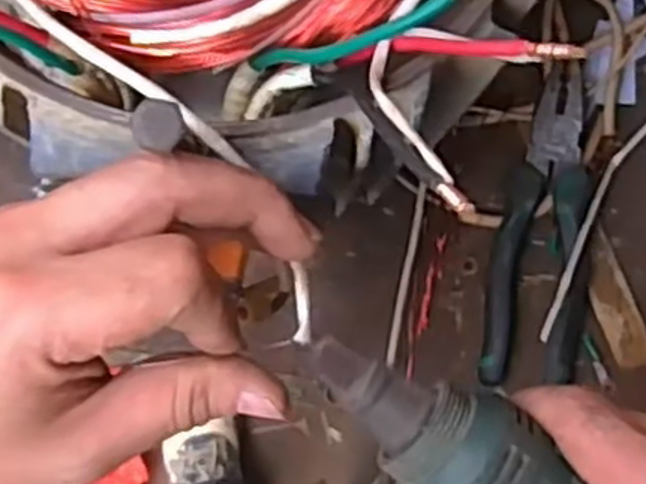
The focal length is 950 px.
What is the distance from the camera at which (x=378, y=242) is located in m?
0.556

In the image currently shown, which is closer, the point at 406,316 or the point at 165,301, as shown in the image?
the point at 165,301

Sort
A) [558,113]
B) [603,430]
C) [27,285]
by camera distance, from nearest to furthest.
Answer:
[27,285], [603,430], [558,113]

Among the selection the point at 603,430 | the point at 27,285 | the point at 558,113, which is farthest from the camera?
the point at 558,113

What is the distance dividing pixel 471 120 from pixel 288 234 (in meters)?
0.306

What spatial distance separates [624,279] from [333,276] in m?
0.174

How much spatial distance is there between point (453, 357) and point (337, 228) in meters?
0.103

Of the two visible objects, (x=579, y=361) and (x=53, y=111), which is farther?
(x=579, y=361)

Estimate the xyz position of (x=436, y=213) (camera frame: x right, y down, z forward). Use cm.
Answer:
(6.7, -1.7, 55.5)

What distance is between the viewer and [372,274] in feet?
1.819

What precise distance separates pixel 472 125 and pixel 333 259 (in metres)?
0.116

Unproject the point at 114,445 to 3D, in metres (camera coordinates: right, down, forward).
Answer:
(-0.057, 0.056, 0.268)

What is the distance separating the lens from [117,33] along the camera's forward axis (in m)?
0.296

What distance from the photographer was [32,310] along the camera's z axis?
0.791 ft

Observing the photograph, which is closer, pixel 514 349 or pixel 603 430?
pixel 603 430

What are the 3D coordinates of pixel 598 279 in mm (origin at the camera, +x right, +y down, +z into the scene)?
(163, 22, 551)

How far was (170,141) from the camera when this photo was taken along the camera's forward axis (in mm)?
258

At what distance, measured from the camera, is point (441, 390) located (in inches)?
11.64

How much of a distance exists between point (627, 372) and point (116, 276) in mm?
389

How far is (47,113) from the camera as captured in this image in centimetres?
30.2

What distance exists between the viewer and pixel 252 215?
0.899ft

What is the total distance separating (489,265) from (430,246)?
3.6 cm

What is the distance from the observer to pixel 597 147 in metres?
0.556
